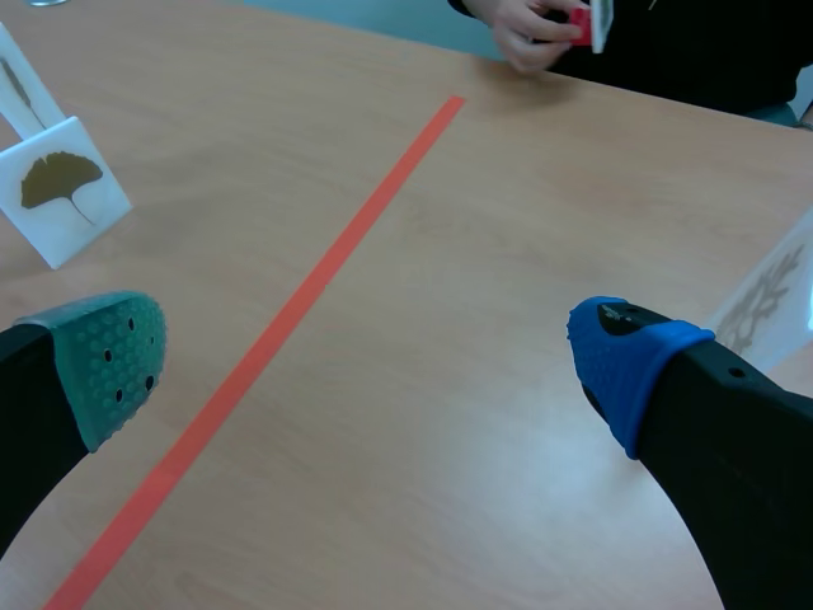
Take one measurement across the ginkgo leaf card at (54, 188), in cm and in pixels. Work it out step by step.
True span ~ 10.0 cm
Endpoints: (25, 140), (88, 242)
Span in the image = sqrt((88 - 25)**2 + (242 - 140)**2) = 120 px
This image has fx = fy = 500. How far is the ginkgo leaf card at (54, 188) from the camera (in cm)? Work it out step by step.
Depth = focal length * true span / span in the image = 500 * 10.0 / 120 = 41.7 cm
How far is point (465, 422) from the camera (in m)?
0.348
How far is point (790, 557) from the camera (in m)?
0.061
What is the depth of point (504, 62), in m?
0.628
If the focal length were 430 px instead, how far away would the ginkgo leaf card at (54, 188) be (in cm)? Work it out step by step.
Depth = focal length * true span / span in the image = 430 * 10.0 / 120 = 35.8 cm
